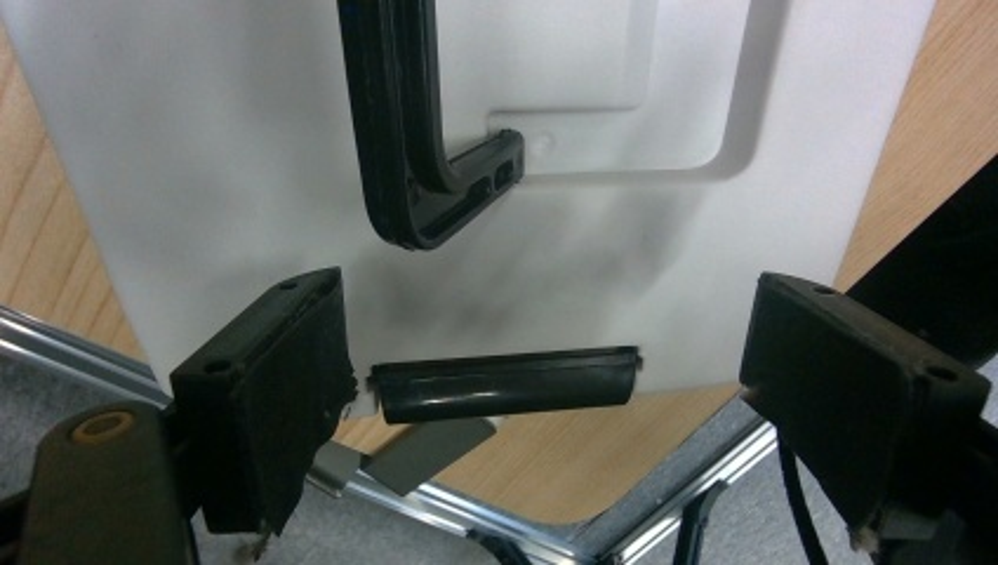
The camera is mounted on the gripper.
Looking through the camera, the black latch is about 5.1 in away.
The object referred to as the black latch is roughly 2.6 in long.
